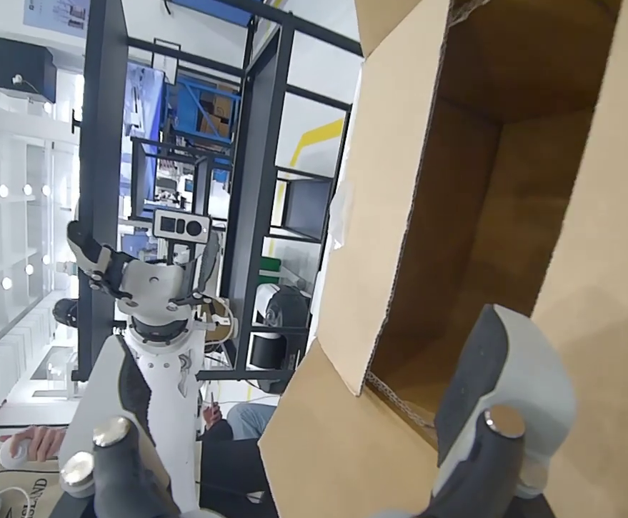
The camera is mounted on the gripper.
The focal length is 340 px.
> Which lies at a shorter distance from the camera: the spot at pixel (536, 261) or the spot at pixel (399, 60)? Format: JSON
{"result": "spot at pixel (399, 60)"}
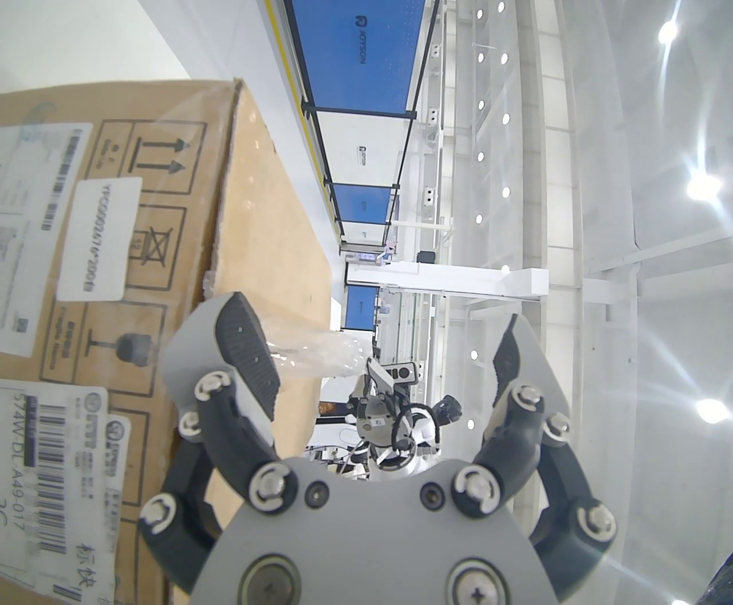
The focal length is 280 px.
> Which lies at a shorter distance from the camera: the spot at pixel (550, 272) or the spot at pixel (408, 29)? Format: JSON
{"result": "spot at pixel (408, 29)"}
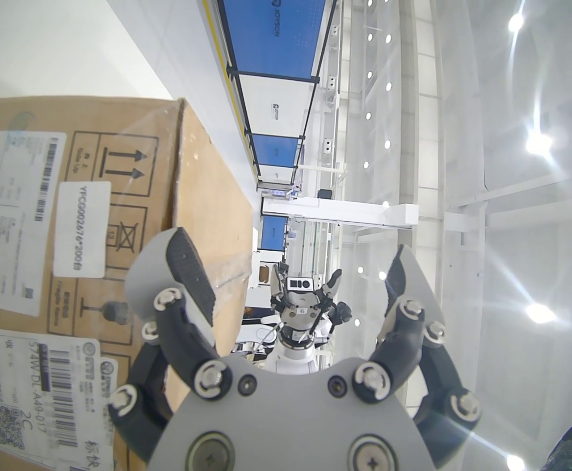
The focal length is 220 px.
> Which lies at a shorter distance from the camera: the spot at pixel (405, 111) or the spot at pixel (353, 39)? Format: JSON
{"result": "spot at pixel (405, 111)"}
